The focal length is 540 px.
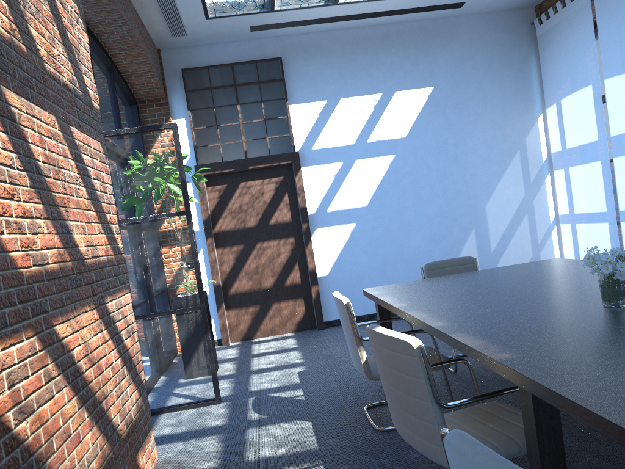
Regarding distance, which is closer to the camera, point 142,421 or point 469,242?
point 142,421

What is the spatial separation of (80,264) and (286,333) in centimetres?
493

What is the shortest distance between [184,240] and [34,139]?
2327 mm

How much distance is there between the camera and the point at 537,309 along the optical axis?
9.32ft

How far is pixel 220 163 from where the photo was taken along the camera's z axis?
7163mm

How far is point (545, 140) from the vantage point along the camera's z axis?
7685 millimetres

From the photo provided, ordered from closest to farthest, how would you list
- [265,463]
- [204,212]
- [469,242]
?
[265,463], [204,212], [469,242]

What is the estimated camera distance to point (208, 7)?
6.06 meters

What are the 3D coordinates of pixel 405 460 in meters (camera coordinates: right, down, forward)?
(0.54, 1.18, 3.13)

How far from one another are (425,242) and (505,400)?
3.95 metres

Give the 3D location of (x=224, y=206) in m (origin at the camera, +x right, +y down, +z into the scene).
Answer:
(-1.20, -0.68, 7.33)

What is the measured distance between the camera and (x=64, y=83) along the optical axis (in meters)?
2.92

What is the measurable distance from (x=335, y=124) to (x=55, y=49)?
4.87 m

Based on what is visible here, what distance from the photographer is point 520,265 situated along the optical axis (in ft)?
15.5

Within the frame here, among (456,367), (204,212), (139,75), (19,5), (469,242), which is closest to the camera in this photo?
(19,5)

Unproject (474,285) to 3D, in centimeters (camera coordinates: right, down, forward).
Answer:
(119, 22, 398)

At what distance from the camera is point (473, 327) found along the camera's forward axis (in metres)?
2.65

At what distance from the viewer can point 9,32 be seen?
2.29 m

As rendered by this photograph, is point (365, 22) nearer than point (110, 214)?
No

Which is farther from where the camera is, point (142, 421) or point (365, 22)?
point (365, 22)

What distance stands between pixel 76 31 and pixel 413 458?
10.7 feet

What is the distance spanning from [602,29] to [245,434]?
19.3ft

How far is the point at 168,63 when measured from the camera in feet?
23.4
